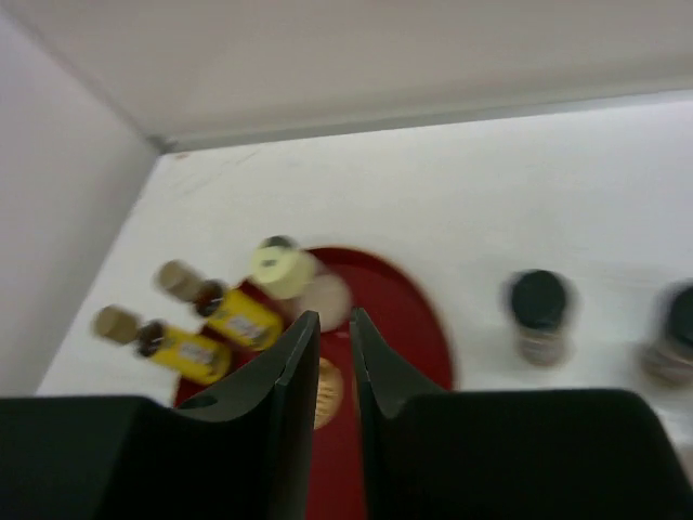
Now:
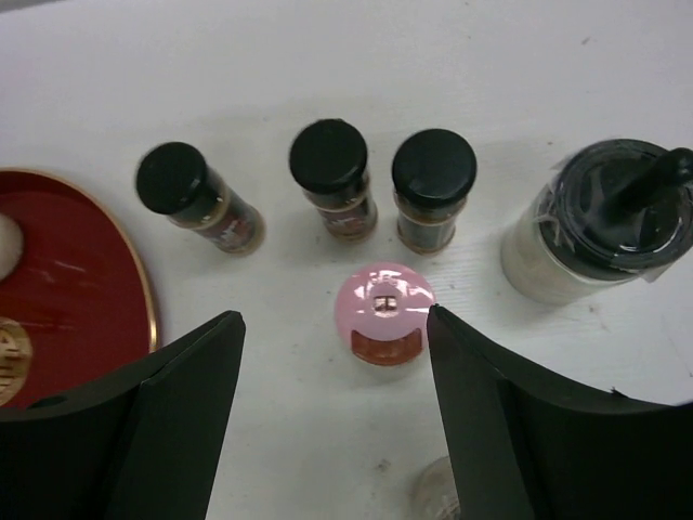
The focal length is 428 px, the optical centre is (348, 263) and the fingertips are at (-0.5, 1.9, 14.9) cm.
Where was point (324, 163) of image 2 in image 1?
out of view
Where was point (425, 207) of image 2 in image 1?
out of view
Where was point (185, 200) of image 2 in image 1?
[545, 319]
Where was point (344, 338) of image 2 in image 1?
out of view
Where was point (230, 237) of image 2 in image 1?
[548, 354]
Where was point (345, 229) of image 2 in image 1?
[678, 377]
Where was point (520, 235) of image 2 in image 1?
out of view
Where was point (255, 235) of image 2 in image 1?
[561, 358]
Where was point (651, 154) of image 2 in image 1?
out of view
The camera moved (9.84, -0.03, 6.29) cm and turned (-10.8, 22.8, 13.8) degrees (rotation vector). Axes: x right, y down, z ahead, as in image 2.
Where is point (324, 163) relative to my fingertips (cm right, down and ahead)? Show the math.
Same point in image 1: out of view, so can't triangulate
Estimated depth ~ 21.3 cm
Right of the camera = (x - centre x) * depth / focal length = (324 - 348) * 21.3 / 428 = -1.2 cm
Down from the camera = (y - centre y) * depth / focal length = (163 - 263) * 21.3 / 428 = -5.0 cm
Offset = (right, down, depth) - fingertips = (-1.2, -5.0, 21.3) - (-0.5, 1.9, 14.9) = (-0.7, -6.9, 6.4) cm
Would closing now pinch that exact spot? no
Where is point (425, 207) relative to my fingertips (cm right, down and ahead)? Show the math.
Same point in image 1: out of view, so can't triangulate
Estimated depth ~ 20.6 cm
Right of the camera = (x - centre x) * depth / focal length = (425 - 348) * 20.6 / 428 = 3.7 cm
Down from the camera = (y - centre y) * depth / focal length = (207 - 263) * 20.6 / 428 = -2.7 cm
Offset = (right, down, depth) - fingertips = (3.7, -2.7, 20.6) - (-0.5, 1.9, 14.9) = (4.2, -4.6, 5.7) cm
Would closing now pinch that exact spot? no
